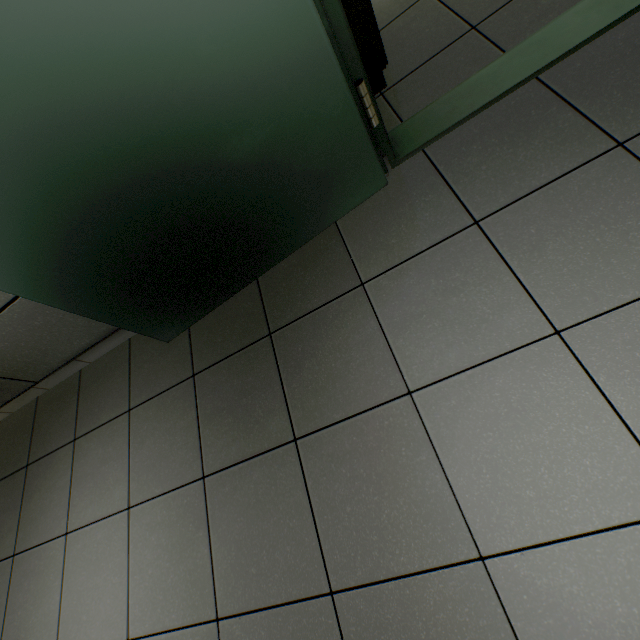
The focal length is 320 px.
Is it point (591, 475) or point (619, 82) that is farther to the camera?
point (619, 82)

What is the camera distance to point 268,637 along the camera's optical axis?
1.10 m

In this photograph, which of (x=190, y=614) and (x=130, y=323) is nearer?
(x=190, y=614)

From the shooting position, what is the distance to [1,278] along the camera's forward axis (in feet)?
3.82

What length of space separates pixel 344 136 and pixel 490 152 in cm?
62

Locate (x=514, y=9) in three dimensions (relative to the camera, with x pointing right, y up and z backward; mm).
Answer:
(909, 1452, -1496)

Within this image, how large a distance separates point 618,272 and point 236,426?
4.97 feet

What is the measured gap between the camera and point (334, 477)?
118 centimetres

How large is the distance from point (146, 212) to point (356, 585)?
4.79 ft

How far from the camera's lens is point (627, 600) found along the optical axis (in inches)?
30.1

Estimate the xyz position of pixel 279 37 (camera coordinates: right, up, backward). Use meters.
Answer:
(-0.11, 0.79, -0.90)

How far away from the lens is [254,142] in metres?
1.10

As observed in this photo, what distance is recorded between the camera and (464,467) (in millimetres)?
1002

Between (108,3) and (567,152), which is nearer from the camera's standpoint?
(108,3)

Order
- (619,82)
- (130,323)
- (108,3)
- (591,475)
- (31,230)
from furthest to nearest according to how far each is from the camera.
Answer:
1. (130,323)
2. (619,82)
3. (31,230)
4. (591,475)
5. (108,3)

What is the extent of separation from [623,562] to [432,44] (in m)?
2.22

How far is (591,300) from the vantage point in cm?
99

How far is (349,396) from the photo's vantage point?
1251mm

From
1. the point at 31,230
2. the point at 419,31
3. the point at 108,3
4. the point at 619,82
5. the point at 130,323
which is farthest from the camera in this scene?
the point at 419,31

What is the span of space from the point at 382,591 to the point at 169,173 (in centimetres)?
152

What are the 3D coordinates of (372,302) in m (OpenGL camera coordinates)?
(0.22, 0.07, -1.34)

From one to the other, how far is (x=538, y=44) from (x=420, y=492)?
1840 mm

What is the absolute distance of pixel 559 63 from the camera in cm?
130
